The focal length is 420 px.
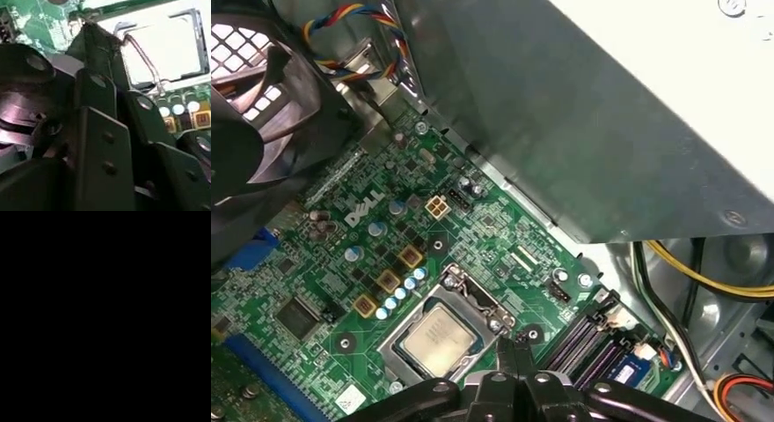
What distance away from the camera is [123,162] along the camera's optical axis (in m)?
0.090

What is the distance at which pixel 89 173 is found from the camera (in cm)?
8.1

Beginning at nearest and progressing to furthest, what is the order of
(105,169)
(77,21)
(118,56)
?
(105,169)
(118,56)
(77,21)

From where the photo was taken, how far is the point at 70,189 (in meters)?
0.078

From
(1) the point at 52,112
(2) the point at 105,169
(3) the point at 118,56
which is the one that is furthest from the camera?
(3) the point at 118,56

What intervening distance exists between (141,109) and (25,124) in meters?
0.035

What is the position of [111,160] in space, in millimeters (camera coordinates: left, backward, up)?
(-1, -88, -11)

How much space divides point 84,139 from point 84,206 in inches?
0.79

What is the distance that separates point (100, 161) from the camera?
3.37 inches

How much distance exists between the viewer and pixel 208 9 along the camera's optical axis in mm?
186

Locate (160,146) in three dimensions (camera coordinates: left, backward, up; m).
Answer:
(-0.013, -0.104, -0.010)

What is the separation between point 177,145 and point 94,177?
49 millimetres

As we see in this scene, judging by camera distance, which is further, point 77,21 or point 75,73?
point 77,21

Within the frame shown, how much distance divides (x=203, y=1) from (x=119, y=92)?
7.7cm

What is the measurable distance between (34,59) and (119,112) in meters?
0.030

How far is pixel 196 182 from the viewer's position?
0.097m

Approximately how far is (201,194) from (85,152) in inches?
1.06

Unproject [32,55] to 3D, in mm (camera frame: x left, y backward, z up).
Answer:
(20, -116, 14)

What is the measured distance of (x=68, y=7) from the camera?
189 mm

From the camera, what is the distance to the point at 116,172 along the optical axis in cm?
8.6

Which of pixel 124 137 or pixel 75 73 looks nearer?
pixel 124 137

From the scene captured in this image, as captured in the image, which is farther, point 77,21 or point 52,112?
point 77,21

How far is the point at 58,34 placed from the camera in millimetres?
197
